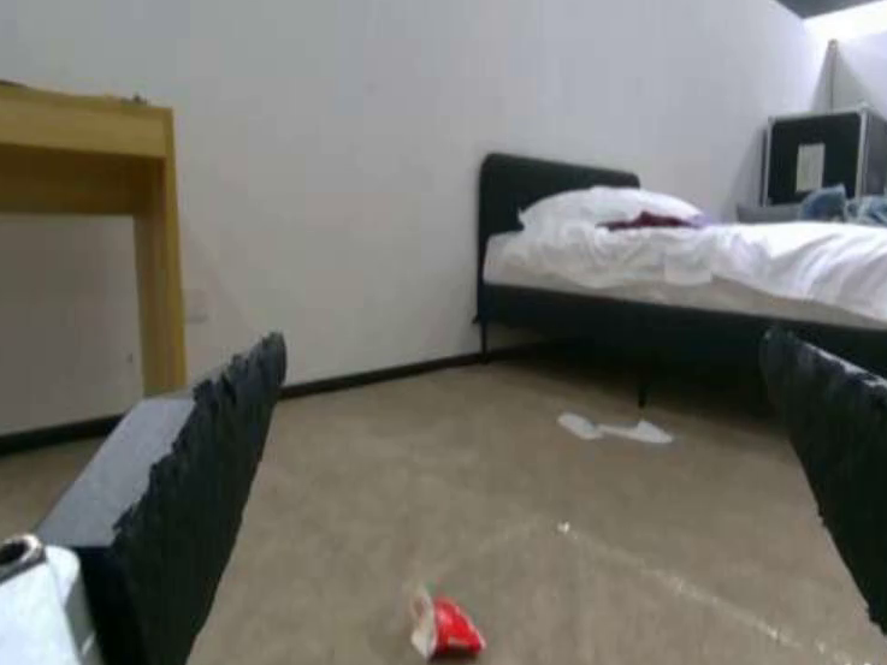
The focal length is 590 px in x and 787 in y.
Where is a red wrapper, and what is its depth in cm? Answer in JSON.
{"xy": [444, 630], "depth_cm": 99.3}
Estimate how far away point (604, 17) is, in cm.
352.4
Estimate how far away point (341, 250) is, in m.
2.55
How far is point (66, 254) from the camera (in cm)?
191.9
